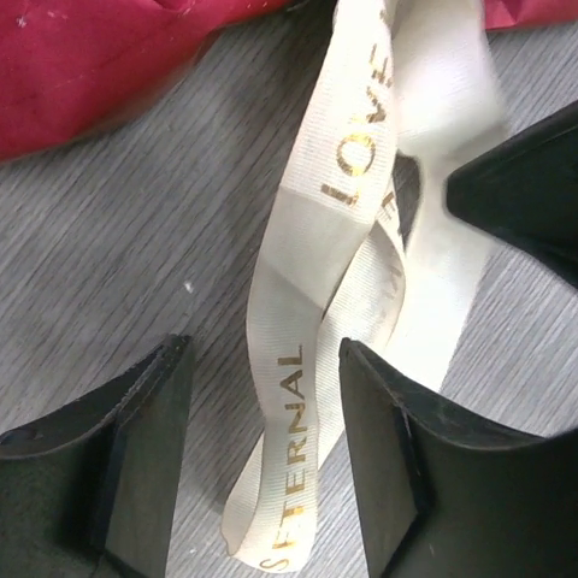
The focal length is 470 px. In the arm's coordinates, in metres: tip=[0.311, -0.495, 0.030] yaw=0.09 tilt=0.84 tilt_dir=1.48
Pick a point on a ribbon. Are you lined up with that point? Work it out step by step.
Ribbon: pixel (407, 84)
Spot straight below the gripper: (265, 349)
Gap right in the picture ~ 0.036 m
Gap up in the picture ~ 0.077 m
Picture right, in the arm's axes = (cos(yaw), sin(yaw)) = (cos(0.09), sin(0.09)) = (0.996, 0.090)
Picture up, in the arm's axes = (-sin(yaw), cos(yaw)) = (-0.090, 0.996)
Move = gap right * picture right + gap up * picture up = 0.036 * (0.996, 0.090) + 0.077 * (-0.090, 0.996) = (0.029, 0.080) m
New position = tip + move = (0.311, -0.495) + (0.029, 0.080) = (0.340, -0.415) m
Length of the move = sqrt(0.029**2 + 0.080**2) = 0.085 m
Lined up (within 0.02 m)? 0.085 >= 0.02, so no
